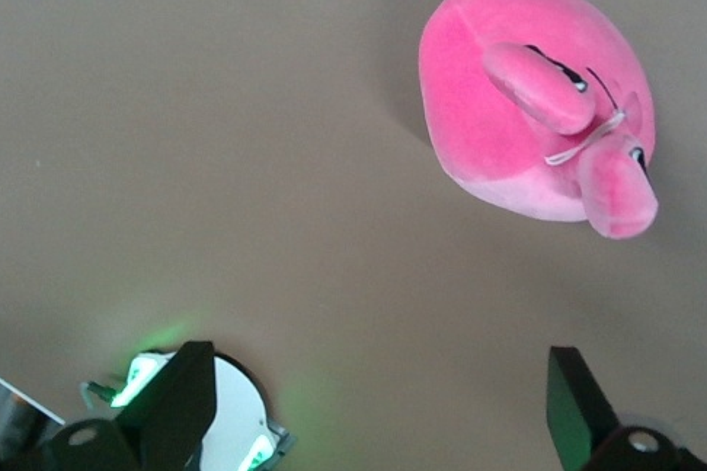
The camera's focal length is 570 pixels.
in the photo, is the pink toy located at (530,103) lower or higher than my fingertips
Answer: The pink toy located at (530,103) is higher in the photo.
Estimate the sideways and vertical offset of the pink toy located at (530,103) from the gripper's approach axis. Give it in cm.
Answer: Go 6.4 cm right and 8.3 cm up.
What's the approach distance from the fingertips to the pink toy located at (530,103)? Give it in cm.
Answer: About 11.2 cm.
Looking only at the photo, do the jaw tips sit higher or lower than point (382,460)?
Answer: In the photo, the jaw tips appear higher than point (382,460).
